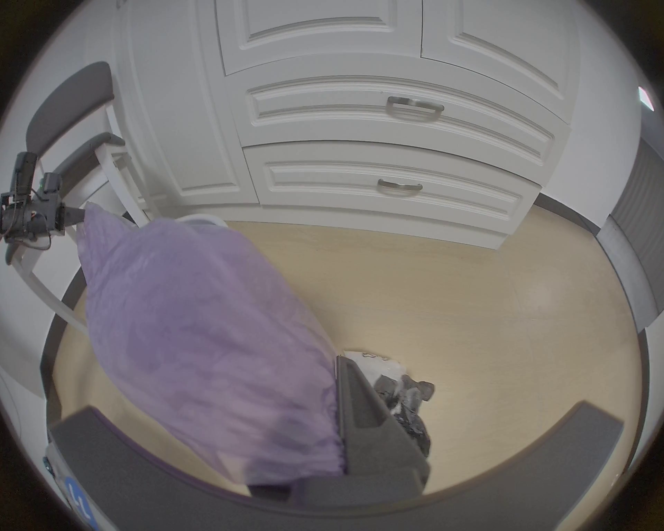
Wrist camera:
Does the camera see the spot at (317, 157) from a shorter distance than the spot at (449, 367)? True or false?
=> false
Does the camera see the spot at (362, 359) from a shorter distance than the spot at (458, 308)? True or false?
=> true
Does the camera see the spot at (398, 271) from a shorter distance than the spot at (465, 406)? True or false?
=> false
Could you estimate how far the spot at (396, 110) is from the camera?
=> Looking through the camera, the spot at (396, 110) is about 0.267 m away.
